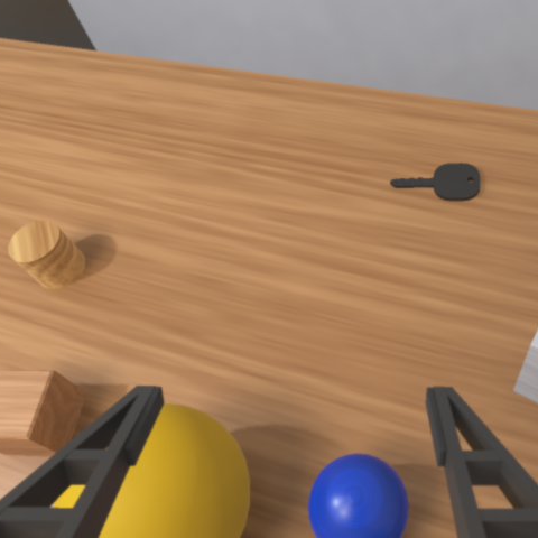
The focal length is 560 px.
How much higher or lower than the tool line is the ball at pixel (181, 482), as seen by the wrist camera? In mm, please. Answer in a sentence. That's 71 mm down, gripper frame.
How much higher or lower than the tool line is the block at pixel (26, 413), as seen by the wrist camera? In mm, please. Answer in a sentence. That's 87 mm down, gripper frame.
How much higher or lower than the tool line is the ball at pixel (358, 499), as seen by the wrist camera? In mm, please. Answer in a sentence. That's 88 mm down, gripper frame.
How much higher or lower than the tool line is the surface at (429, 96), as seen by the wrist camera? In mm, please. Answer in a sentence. That's 20 mm up, gripper frame.
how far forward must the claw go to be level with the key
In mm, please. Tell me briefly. 221 mm or so.
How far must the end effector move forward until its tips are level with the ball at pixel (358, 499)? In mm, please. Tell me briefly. Close to 51 mm.
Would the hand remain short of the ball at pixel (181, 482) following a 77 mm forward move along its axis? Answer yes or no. No
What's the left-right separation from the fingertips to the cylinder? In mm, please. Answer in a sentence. I'd say 150 mm to the left.
